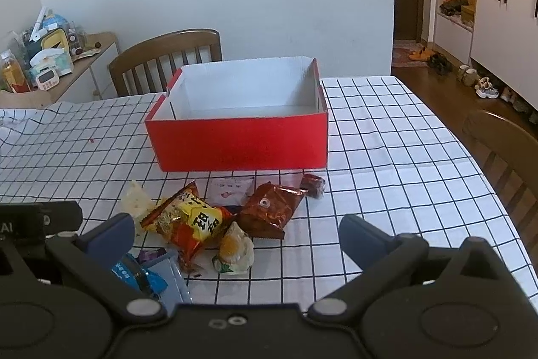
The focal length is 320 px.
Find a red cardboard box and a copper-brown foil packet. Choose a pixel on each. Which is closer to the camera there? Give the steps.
Red cardboard box: at (234, 133), depth: about 46.9 cm
Copper-brown foil packet: at (269, 208), depth: about 38.8 cm
Compare the depths: 38.8 < 46.9
Answer: copper-brown foil packet
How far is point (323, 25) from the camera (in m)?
1.312
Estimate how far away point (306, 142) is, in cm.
46.5
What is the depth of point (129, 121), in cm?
71.3
